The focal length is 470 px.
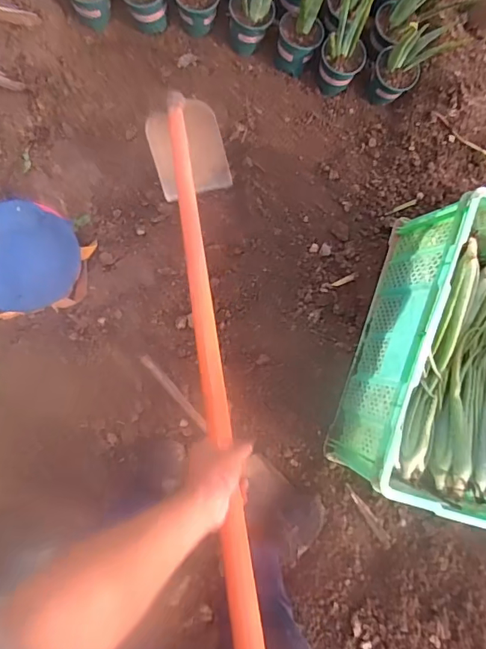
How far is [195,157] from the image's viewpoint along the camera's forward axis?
1070 mm

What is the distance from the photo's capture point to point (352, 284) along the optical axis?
123.9 centimetres

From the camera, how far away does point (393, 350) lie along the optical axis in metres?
1.047

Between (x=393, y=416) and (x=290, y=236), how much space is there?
0.586 meters

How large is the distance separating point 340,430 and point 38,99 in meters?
1.160

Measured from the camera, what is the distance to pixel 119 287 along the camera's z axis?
1.199m

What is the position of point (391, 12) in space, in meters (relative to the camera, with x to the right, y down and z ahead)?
(0.387, -0.815, 1.221)

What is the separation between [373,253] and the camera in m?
1.243

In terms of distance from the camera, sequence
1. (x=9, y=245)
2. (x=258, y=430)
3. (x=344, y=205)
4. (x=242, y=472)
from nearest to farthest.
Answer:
(x=242, y=472) < (x=9, y=245) < (x=258, y=430) < (x=344, y=205)

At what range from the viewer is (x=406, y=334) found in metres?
1.012

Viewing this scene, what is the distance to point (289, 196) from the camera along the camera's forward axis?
1.309m

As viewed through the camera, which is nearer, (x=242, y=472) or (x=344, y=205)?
(x=242, y=472)

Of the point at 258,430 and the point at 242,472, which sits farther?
the point at 258,430

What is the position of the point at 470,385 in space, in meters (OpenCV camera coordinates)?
(0.552, 0.148, 1.135)

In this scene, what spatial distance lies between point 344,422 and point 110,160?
929 millimetres

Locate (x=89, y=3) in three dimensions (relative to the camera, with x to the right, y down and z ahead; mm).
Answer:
(-402, -842, 1226)

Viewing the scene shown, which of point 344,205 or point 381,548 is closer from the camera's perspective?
point 381,548

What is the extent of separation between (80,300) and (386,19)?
1.085m

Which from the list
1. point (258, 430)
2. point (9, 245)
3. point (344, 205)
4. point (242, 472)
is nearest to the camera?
point (242, 472)

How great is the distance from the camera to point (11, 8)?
1.236 metres

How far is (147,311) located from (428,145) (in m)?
0.920

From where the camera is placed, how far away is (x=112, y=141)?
50.64 inches

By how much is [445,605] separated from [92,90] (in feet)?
5.348
